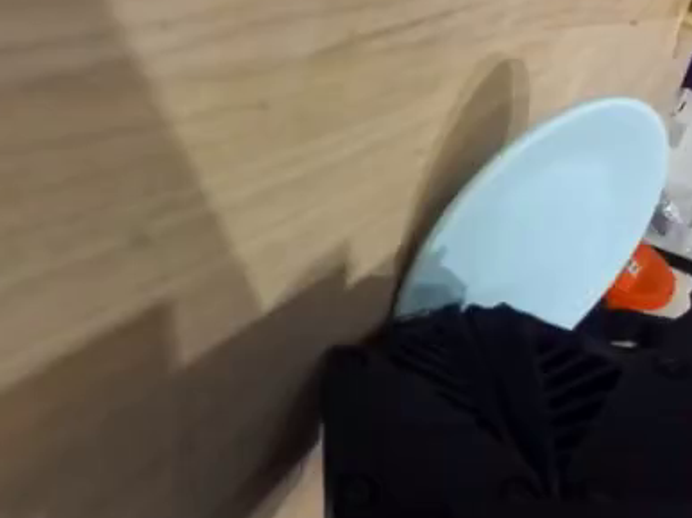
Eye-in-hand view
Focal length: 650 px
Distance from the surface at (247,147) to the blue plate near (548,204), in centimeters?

Roughly 12.8 cm

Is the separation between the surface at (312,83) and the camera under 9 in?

Yes

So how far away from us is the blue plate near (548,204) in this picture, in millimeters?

Roughly 202 mm

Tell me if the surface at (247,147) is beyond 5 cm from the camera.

Yes

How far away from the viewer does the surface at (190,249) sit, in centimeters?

Roughly 9.5 cm

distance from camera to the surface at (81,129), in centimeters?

Roughly 7.0 cm

